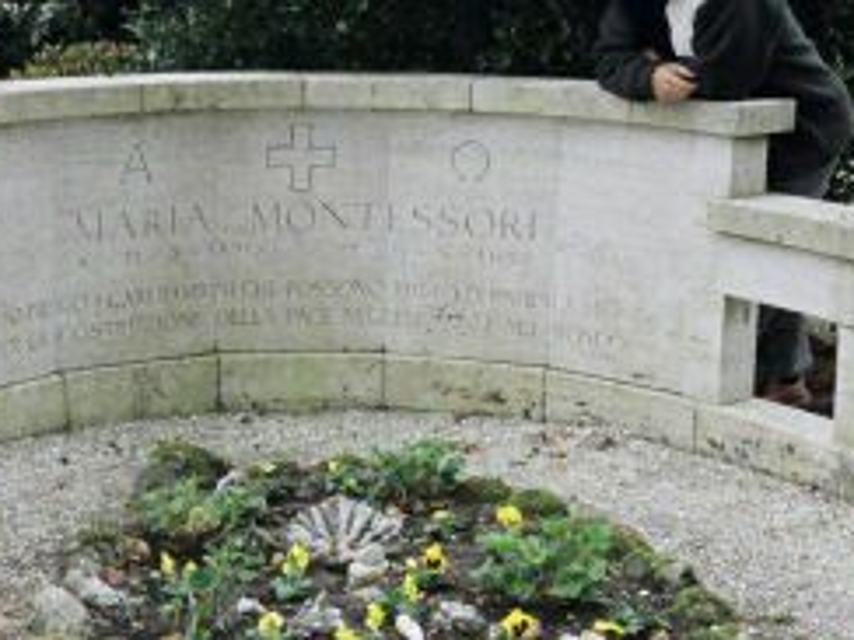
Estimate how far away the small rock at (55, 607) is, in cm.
564.1
